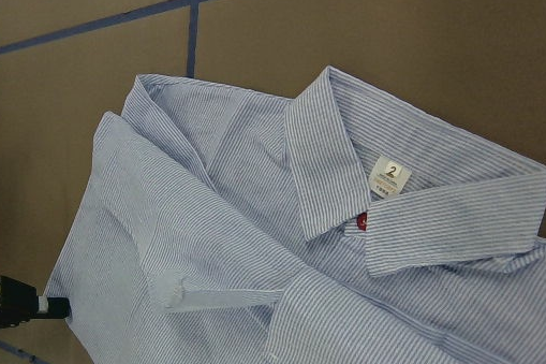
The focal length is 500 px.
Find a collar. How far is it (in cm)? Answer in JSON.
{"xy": [478, 201], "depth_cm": 29.6}
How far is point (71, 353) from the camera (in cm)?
56.8
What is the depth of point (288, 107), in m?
0.375
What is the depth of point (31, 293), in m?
0.513
